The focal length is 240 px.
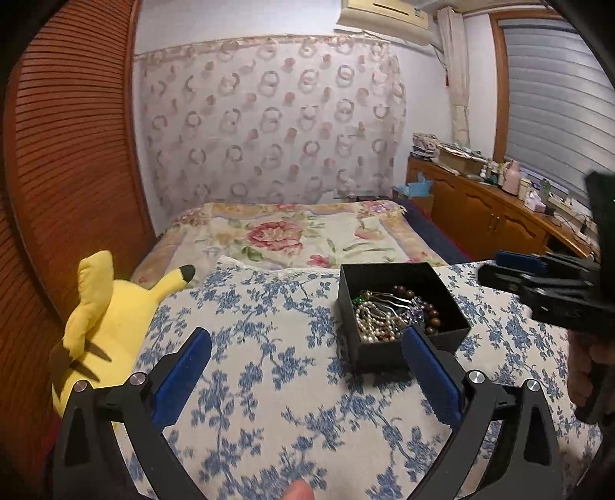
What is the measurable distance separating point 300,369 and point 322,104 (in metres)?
2.029

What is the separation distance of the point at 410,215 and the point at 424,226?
5.08 inches

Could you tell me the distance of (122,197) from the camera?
0.768 meters

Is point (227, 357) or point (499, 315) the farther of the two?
point (499, 315)

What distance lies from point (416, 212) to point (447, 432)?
1.359 metres

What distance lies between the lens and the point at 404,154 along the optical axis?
201.9 cm

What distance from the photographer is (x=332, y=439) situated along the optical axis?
16.8cm

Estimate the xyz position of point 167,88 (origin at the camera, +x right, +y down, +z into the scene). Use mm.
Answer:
(-1162, -1441, 1301)

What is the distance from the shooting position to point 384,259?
92.7 cm

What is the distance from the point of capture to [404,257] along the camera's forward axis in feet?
3.069

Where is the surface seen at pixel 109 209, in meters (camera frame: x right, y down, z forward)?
(-0.786, -0.209, 0.681)

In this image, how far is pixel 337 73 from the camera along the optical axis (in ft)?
4.974

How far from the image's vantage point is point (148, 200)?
5.790ft

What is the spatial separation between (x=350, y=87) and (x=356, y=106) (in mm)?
187

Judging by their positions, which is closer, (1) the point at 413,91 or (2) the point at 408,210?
(2) the point at 408,210

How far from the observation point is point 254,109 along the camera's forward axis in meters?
1.602

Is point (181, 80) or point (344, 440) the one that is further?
point (181, 80)

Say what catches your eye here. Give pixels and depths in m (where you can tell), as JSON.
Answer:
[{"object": "yellow plush toy", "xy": [112, 327], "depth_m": 0.357}, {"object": "slatted wooden doors", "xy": [65, 161]}, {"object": "black box", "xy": [448, 337], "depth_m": 0.201}, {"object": "blue-flowered cloth", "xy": [269, 369], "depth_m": 0.235}, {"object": "rose-patterned bedspread", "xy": [292, 234], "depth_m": 1.110}]
